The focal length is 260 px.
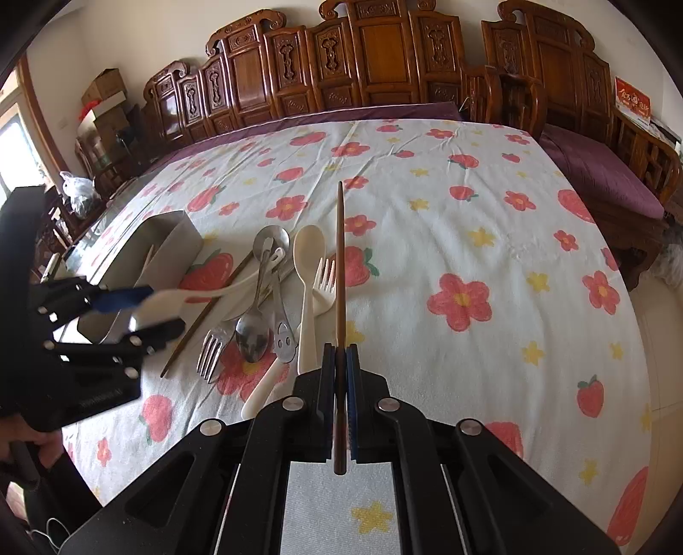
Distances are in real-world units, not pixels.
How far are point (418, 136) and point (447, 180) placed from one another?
173mm

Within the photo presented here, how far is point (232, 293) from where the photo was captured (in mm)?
254

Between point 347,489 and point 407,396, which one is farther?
point 407,396

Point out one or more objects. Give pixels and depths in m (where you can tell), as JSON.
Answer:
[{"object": "metal fork", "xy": [211, 350], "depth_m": 0.191}, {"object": "cream spoon", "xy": [307, 282], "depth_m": 0.233}, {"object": "table", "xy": [470, 213], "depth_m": 0.262}, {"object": "thin dark-brown wooden chopstick", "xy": [339, 265]}, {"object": "metal spoon", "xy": [253, 337], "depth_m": 0.207}]

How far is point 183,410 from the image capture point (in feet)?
0.599

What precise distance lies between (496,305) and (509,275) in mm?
39

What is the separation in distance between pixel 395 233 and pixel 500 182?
189 mm

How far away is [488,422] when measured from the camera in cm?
13.9

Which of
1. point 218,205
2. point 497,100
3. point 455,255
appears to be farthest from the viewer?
point 497,100

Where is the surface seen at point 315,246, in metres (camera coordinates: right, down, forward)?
(-0.024, -0.040, 0.253)

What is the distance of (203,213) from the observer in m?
0.380

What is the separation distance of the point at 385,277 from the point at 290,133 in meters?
0.500

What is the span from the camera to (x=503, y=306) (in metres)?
0.188

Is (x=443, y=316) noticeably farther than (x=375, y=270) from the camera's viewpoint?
No

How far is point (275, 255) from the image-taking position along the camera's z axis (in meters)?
0.267

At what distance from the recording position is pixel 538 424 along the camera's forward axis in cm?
12.6

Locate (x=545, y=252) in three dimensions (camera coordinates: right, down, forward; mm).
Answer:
(212, -37, 210)

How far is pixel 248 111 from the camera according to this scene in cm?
112.0
